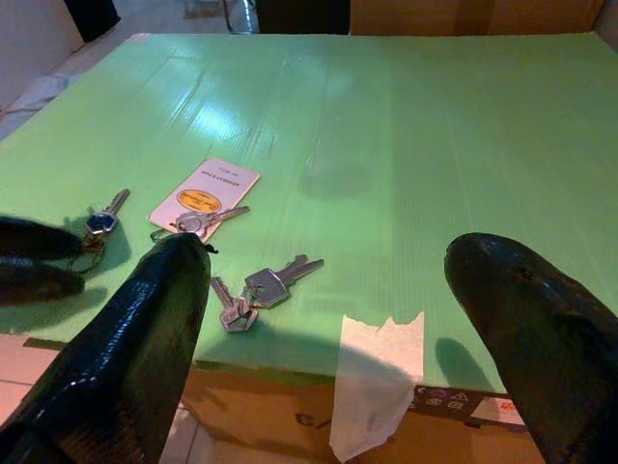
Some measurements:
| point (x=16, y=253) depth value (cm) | 22.6 |
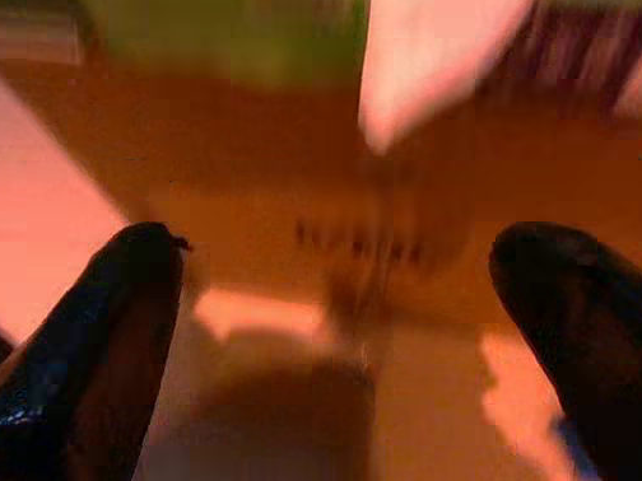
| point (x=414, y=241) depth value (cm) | 36.2 |
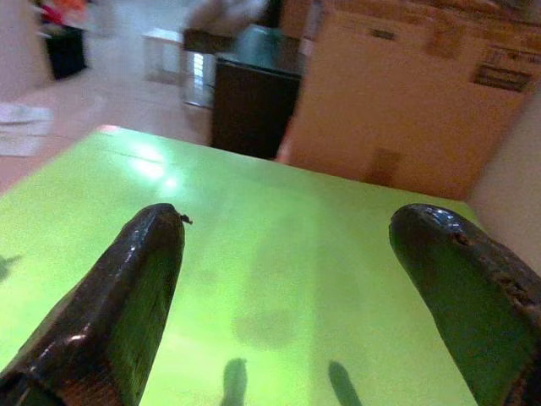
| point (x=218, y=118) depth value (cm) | 96.1 |
